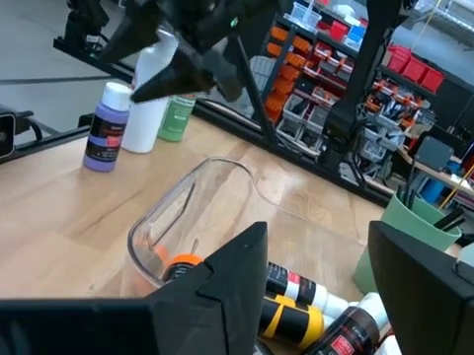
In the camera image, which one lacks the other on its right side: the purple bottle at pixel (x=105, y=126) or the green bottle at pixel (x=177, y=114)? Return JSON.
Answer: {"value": "the green bottle"}
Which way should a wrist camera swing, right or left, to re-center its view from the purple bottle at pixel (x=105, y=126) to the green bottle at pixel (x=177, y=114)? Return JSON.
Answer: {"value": "right"}
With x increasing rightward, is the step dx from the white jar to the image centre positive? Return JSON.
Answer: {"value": "yes"}
